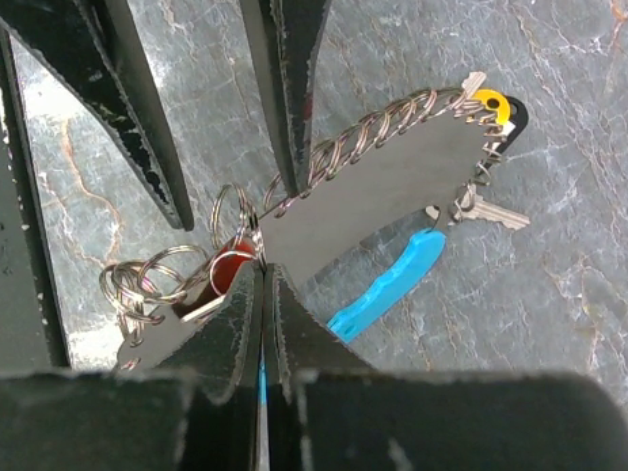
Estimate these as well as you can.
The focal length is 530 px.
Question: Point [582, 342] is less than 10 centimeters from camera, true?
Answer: Nope

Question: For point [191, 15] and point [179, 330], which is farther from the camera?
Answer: Point [191, 15]

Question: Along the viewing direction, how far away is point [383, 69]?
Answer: 25.3 centimeters

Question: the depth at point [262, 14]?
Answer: 9.3 centimeters

